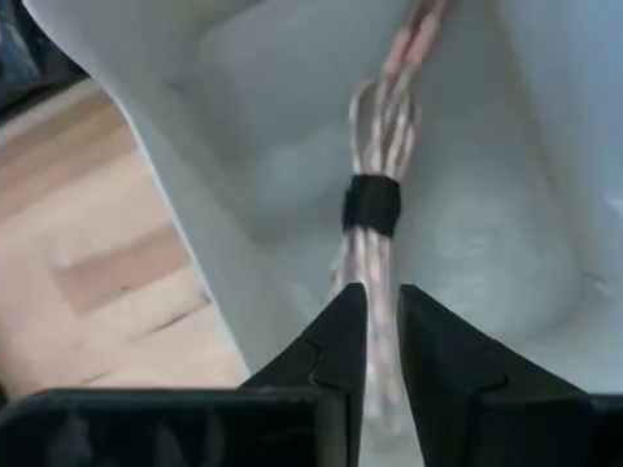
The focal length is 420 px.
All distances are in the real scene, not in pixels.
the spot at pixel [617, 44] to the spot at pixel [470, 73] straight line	2.8 inches.
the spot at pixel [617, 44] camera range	4.2 inches.
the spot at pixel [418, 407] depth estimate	3.2 inches.
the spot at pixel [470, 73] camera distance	6.9 inches.
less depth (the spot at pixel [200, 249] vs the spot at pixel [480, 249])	The spot at pixel [200, 249].
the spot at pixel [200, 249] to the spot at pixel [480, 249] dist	4.7 inches.
